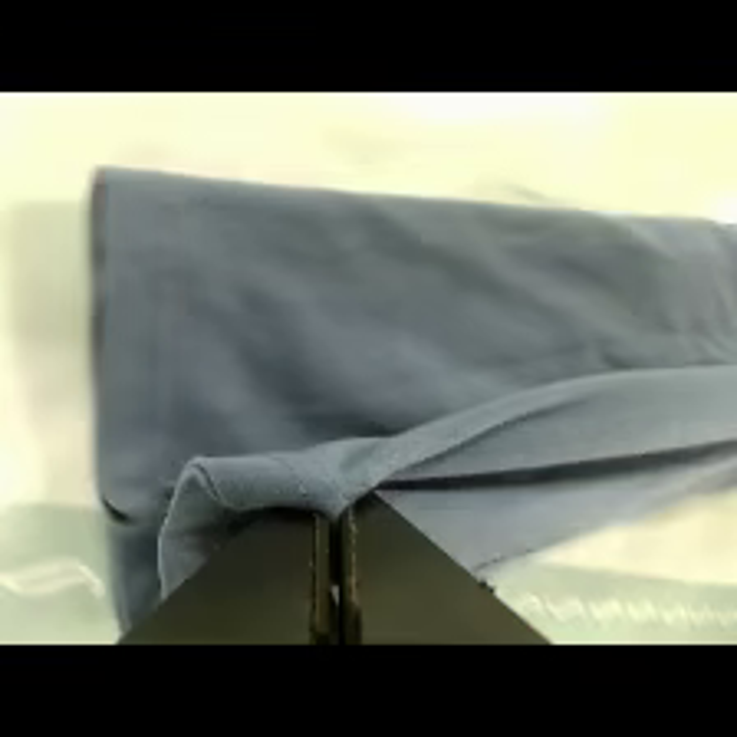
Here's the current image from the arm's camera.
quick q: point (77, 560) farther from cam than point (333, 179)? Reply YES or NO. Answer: NO
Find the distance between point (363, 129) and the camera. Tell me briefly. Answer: 0.262 metres, roughly.
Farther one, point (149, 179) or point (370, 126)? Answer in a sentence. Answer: Point (370, 126) is more distant.
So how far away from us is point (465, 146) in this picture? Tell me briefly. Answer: Maybe 0.288 metres.
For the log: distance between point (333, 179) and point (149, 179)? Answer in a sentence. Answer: I'd say 0.062 metres.
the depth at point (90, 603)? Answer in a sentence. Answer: It's 0.215 metres away.
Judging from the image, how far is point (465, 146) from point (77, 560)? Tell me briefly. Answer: About 0.193 metres apart.
